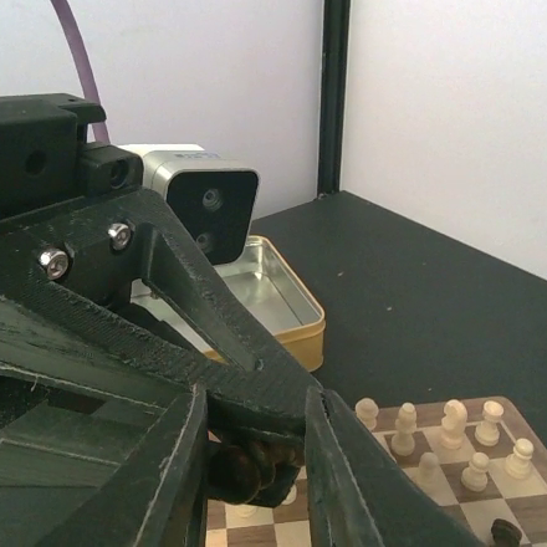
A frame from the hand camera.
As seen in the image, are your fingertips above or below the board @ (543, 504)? Above.
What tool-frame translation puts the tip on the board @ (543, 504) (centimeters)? 19.1 centimeters to the right, 21.3 centimeters down, 14.1 centimeters forward.
